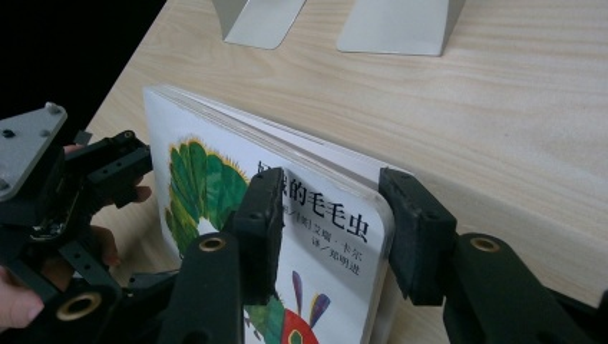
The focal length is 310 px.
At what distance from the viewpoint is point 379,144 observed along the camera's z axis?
0.197m

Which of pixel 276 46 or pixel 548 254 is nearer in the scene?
pixel 548 254

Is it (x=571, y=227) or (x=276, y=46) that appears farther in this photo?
(x=276, y=46)

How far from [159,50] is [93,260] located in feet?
1.023

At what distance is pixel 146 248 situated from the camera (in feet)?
0.920

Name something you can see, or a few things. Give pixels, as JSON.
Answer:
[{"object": "book", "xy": [316, 215]}]

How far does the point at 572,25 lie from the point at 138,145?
29.6 centimetres

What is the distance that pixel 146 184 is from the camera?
1.032 ft

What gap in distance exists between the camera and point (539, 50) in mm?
166

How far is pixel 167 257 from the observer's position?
0.864 ft

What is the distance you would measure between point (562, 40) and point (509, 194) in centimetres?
8.8

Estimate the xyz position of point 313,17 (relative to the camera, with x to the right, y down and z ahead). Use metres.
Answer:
(0.009, -0.134, 0.271)

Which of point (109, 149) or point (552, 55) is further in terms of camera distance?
point (109, 149)

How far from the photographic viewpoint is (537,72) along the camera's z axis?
0.163m

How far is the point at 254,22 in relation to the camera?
314mm

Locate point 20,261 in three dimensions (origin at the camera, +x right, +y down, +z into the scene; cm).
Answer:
(-16.3, 5.2, 17.9)

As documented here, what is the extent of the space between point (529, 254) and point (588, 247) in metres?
0.021

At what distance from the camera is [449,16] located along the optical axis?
192mm
